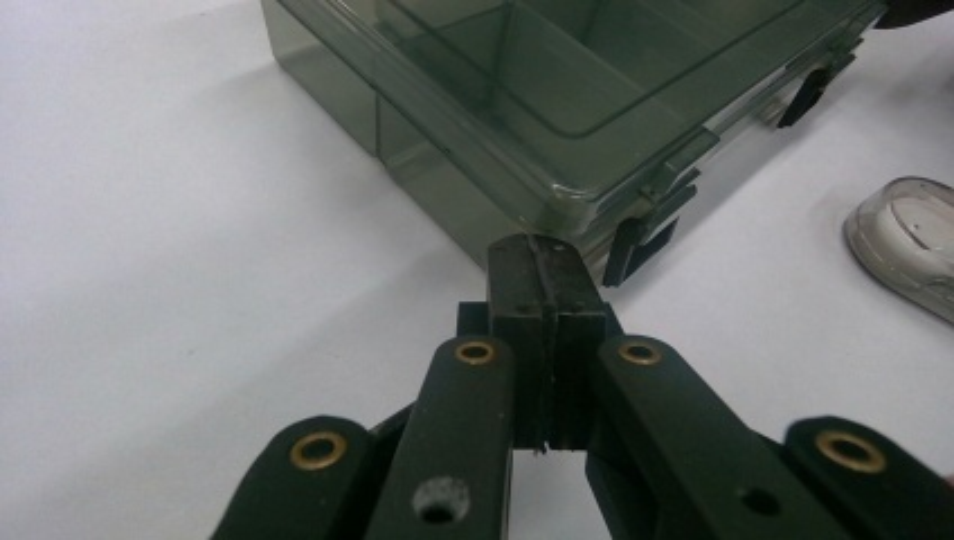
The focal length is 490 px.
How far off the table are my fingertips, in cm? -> 1.8 cm.
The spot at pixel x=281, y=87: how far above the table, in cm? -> 0.0 cm.
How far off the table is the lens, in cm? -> 11.4 cm.
